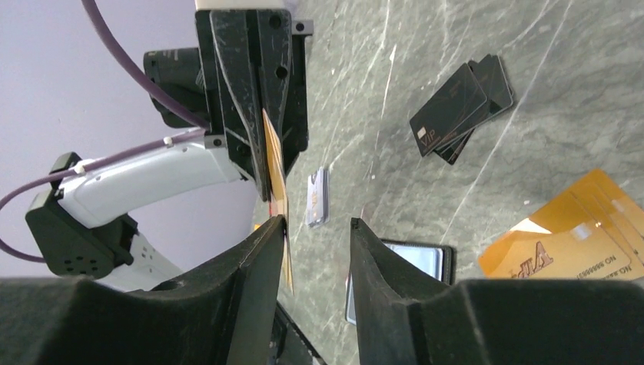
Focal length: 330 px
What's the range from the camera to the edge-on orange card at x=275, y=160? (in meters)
~0.178 metres

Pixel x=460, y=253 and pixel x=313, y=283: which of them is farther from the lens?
Pixel x=313, y=283

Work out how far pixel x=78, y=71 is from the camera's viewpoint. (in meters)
~0.719 metres

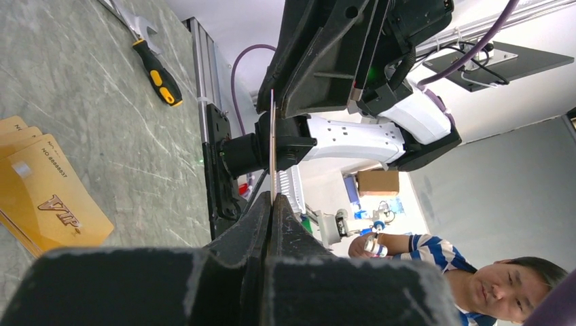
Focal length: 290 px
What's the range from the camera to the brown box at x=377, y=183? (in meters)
~2.547 metres

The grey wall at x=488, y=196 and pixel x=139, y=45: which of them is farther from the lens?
The grey wall at x=488, y=196

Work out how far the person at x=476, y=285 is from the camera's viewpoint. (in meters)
~0.968 metres

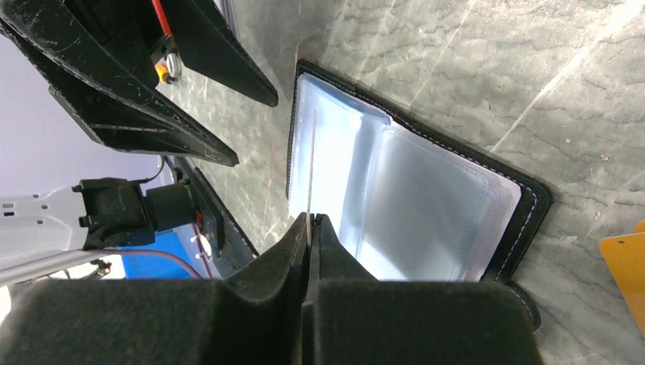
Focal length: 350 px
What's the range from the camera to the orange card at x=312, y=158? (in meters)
~0.208 metres

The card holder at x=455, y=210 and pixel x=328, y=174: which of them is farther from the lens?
Pixel x=328, y=174

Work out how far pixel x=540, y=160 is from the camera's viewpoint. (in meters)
~0.113 metres

